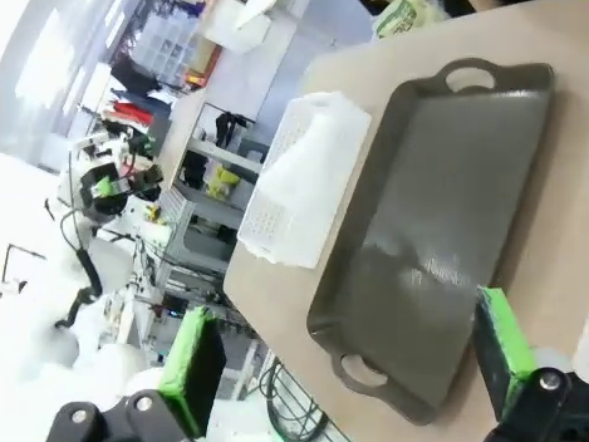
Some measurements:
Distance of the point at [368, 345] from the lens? Somewhere near 550 mm.
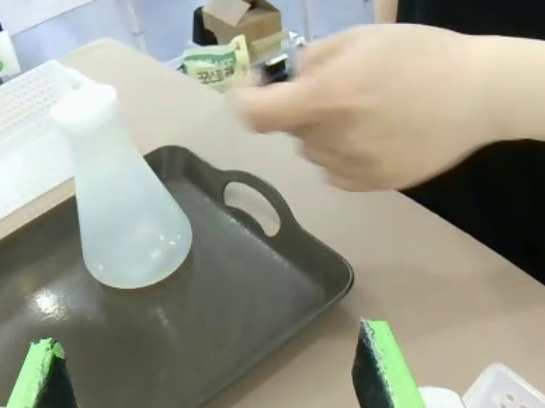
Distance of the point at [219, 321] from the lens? Somewhere near 414 mm.
